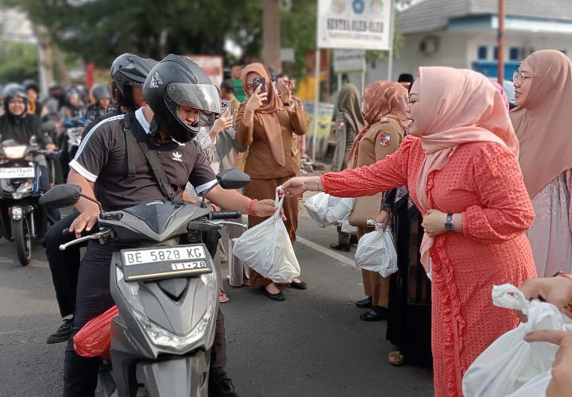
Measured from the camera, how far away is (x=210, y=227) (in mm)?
2320

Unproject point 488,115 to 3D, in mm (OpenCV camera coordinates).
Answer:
(841, -345, 2367)

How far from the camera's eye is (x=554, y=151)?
315 cm

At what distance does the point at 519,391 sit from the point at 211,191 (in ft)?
6.11

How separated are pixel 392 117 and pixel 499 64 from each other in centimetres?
1220

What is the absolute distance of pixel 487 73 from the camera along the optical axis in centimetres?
2009

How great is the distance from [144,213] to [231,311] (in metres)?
2.64

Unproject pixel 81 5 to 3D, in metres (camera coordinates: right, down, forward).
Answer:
(-7.83, -7.37, 21.78)

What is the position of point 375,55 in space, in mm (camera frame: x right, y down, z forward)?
(3032, -4838, 19312)

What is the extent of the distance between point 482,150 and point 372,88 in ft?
7.81

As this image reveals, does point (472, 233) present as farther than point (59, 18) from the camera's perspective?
No

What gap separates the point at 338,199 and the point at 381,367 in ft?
7.01

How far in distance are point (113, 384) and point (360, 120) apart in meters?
5.28

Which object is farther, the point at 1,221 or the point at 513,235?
the point at 1,221

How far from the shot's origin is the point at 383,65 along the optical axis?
83.3 feet

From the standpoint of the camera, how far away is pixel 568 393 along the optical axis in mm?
1545

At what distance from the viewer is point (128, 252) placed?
2.12m

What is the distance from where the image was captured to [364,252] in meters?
3.94

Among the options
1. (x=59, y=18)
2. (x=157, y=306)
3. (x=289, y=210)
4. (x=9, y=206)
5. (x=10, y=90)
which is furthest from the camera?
(x=59, y=18)

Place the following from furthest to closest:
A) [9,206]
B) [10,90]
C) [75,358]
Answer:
[10,90] → [9,206] → [75,358]

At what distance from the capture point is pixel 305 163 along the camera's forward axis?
11.2 m

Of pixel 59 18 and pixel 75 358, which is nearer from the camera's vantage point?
pixel 75 358

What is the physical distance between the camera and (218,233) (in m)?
2.62
